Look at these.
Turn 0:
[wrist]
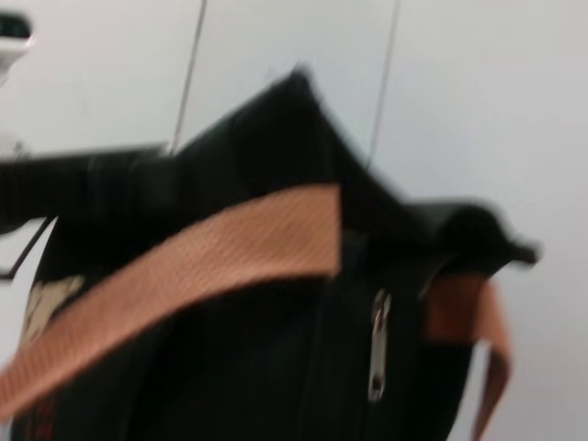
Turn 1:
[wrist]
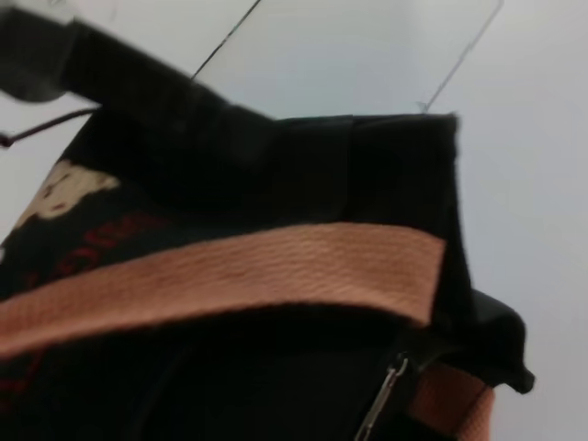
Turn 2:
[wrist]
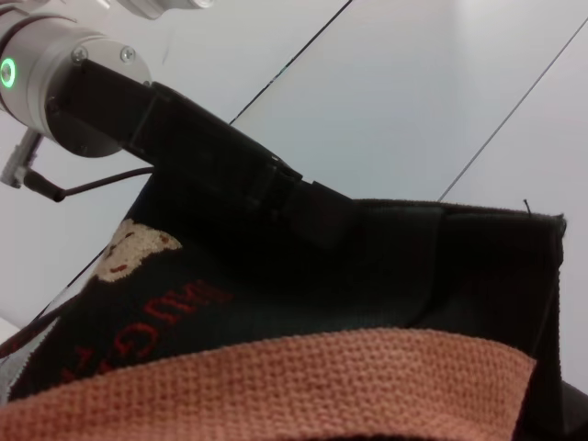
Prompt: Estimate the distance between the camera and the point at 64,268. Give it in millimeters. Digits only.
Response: 822

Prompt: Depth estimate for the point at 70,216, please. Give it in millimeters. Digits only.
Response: 806

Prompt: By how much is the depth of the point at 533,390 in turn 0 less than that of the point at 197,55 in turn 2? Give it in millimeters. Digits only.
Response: 353

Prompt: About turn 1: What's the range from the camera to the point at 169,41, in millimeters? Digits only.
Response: 848

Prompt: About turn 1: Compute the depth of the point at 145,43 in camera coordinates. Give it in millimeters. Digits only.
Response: 825

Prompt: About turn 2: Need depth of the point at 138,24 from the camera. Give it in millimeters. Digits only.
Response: 756

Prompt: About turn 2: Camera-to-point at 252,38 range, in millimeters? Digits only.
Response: 868

